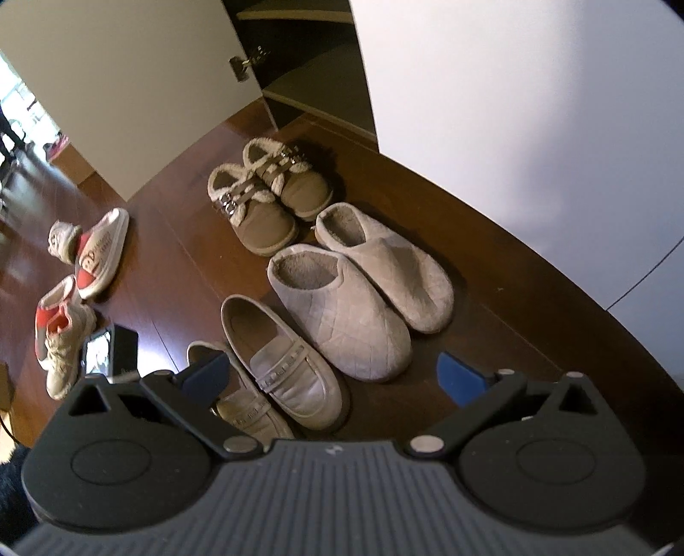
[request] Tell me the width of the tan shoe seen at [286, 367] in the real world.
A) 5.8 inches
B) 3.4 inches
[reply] B
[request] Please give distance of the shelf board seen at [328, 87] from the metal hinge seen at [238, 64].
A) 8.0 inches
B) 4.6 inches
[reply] A
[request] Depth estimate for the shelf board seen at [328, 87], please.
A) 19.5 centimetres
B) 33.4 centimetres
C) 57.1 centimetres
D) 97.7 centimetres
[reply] C
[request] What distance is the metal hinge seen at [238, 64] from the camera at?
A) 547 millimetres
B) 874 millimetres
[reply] A
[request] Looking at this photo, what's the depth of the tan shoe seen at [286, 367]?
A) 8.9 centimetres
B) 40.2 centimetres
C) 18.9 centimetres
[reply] B
